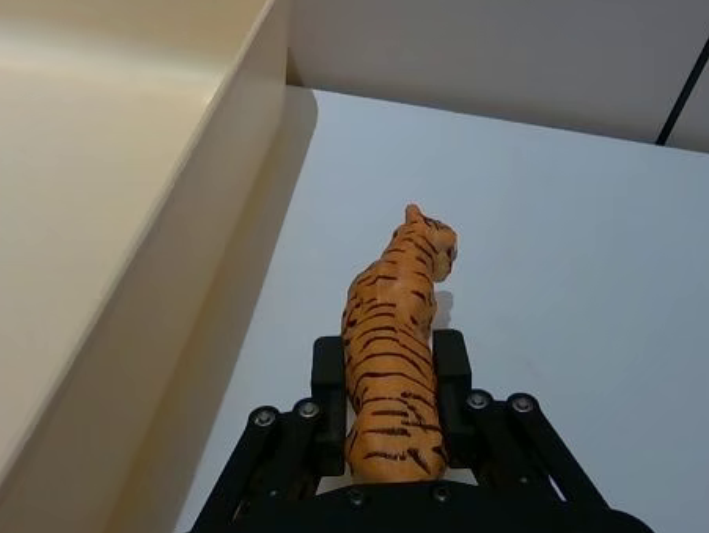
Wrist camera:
depth of pixel (143,299) - 15.2 cm.
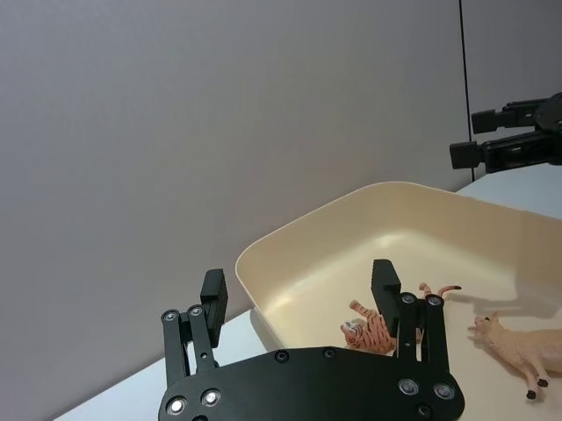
depth of pixel (370,274) - 40.5 cm.
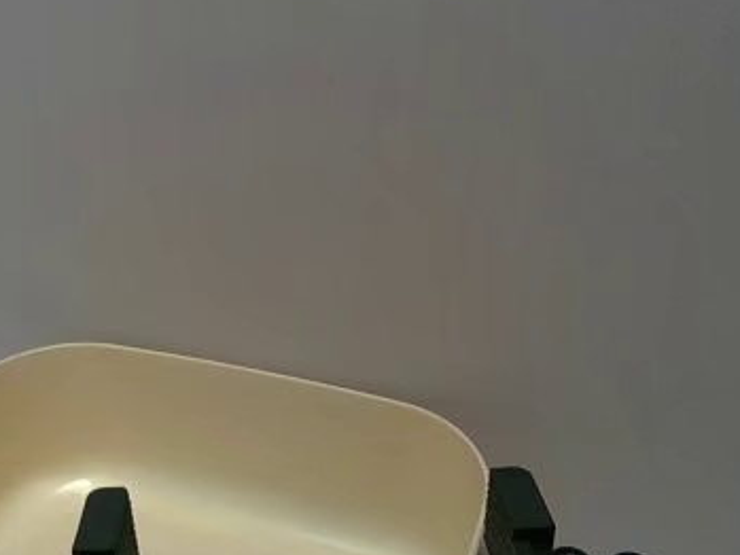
depth of pixel (681,380) - 32.8 cm.
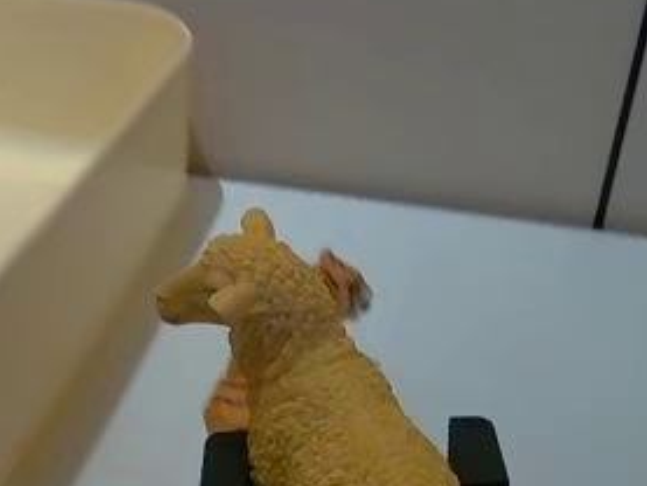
depth of pixel (463,412) - 33.1 cm.
